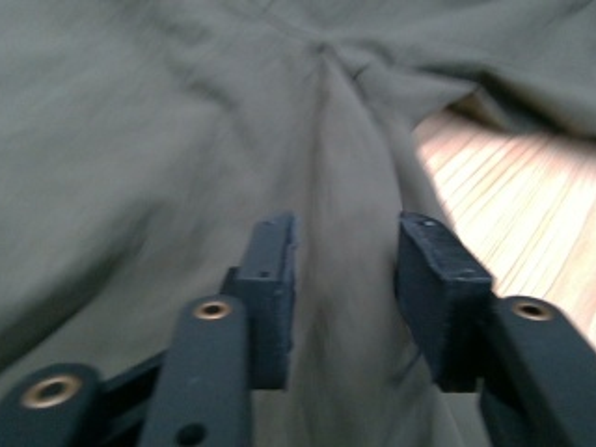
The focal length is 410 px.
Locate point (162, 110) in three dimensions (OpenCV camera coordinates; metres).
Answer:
(-0.055, -0.046, 0.168)

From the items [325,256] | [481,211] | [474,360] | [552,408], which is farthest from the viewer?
[481,211]

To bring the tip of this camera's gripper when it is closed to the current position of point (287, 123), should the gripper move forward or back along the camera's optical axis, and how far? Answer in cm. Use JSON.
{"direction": "forward", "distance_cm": 5.3}

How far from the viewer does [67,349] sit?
0.318ft

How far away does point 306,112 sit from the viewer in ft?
0.556

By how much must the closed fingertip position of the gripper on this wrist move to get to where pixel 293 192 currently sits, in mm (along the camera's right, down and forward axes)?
(-15, -18, 31)

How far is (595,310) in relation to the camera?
0.533 ft

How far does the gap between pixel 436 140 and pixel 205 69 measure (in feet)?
0.361

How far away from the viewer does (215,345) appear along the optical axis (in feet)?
0.207

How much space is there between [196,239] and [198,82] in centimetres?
8.6

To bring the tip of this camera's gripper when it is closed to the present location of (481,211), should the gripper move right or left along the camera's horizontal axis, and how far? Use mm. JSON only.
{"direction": "right", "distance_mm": 67}

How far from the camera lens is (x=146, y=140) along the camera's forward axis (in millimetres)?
159

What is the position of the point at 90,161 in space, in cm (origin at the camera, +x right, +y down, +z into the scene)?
(-7.7, -2.3, 15.2)

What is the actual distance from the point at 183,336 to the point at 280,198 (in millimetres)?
82

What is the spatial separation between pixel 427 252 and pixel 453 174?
11.2 cm

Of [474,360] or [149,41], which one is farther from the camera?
[149,41]

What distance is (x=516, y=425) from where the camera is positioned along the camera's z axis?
2.36 inches

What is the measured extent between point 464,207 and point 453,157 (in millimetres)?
26

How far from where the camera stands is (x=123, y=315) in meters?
0.102

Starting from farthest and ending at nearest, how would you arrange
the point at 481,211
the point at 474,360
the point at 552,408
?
the point at 481,211 → the point at 474,360 → the point at 552,408

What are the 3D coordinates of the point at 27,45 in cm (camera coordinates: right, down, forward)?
(-11.1, -7.3, 16.9)

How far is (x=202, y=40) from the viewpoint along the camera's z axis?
0.188 m

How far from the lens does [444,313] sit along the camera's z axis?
0.243ft

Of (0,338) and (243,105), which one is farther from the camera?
(243,105)

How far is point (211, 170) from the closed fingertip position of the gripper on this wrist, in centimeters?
5.9

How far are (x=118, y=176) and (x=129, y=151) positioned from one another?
0.011m

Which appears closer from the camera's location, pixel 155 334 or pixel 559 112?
pixel 155 334
